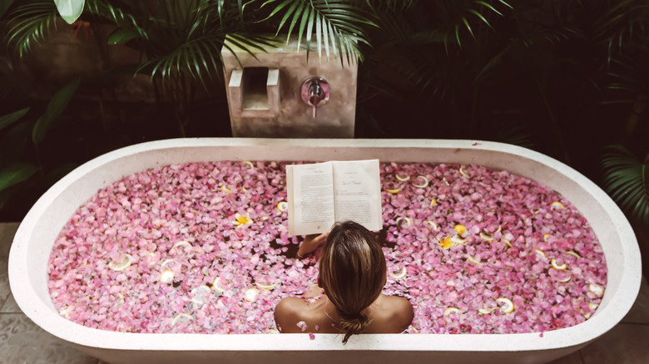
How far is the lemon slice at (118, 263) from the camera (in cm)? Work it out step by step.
Edge pixels: (111, 269), (131, 256)
True size ≈ 10.4 cm
Size in the image = √((131 − 111)² + (269 − 256)²) = 24 px
Focal length ≈ 480 px
Distance from the camera = focal length × true size ÷ size in the image = 480 × 10.4 ÷ 24 = 208.0 cm
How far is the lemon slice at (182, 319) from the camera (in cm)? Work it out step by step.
Edge pixels: (170, 323), (193, 317)
True size ≈ 9.1 cm
Size in the image = √((193 − 170)² + (323 − 317)²) = 24 px
Distance from the camera = focal length × true size ÷ size in the image = 480 × 9.1 ÷ 24 = 182.0 cm
